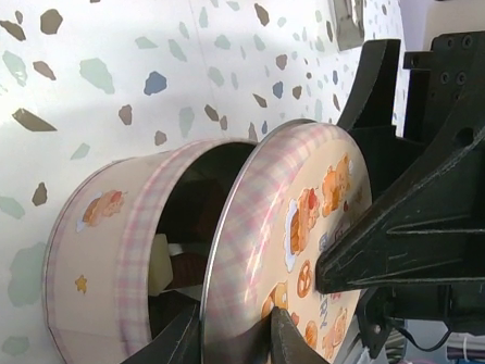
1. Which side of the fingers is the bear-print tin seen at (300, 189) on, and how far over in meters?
0.02 meters right
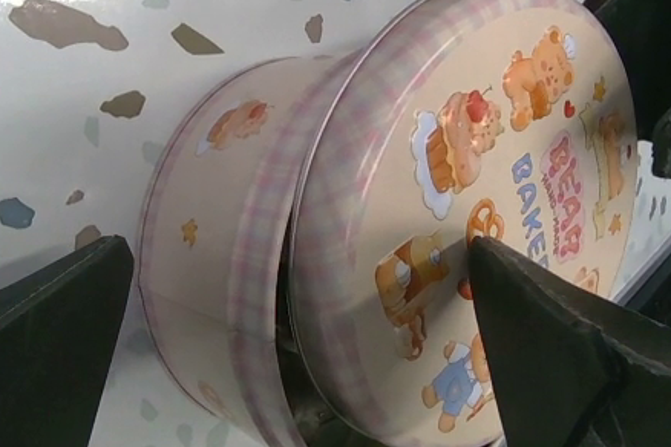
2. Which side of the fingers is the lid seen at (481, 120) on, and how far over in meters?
0.04 meters right
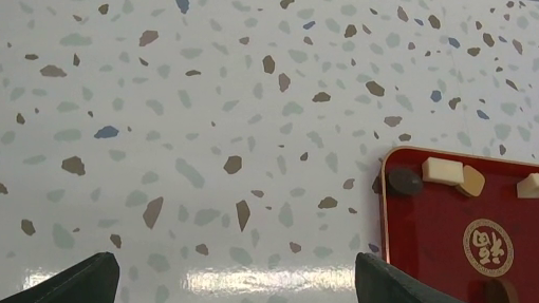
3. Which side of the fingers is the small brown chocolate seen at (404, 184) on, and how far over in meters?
0.14 meters right
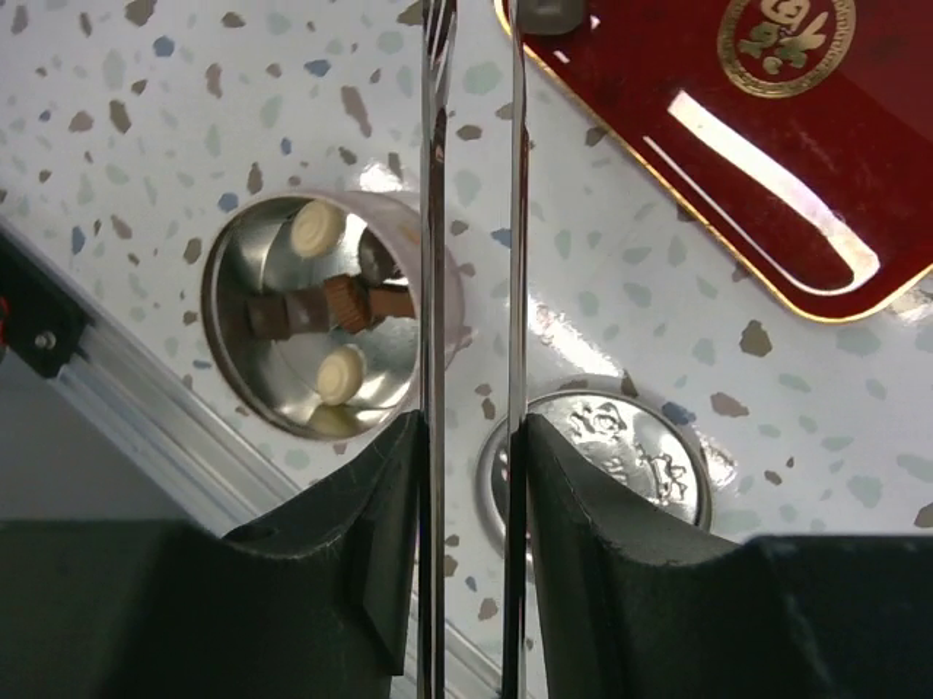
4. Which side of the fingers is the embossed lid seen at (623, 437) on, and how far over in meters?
0.08 meters right
